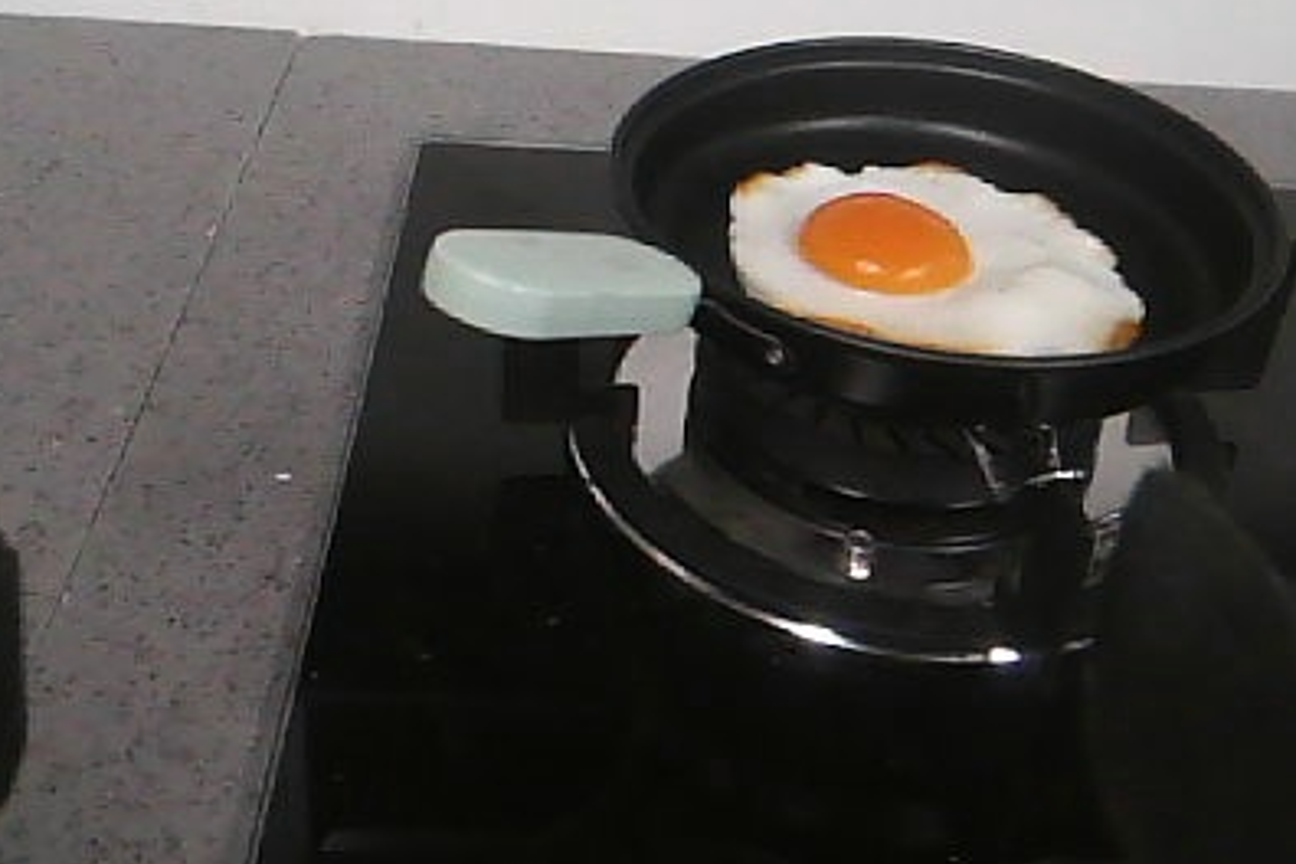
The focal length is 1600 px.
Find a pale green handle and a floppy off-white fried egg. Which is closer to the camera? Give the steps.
Pale green handle: at (508, 283), depth ≈ 29.2 cm
Floppy off-white fried egg: at (914, 256), depth ≈ 39.2 cm
Compare the depths: 29.2 < 39.2
Answer: pale green handle
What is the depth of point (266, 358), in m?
0.47
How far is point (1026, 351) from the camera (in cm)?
36.6
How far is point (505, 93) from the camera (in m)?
0.64
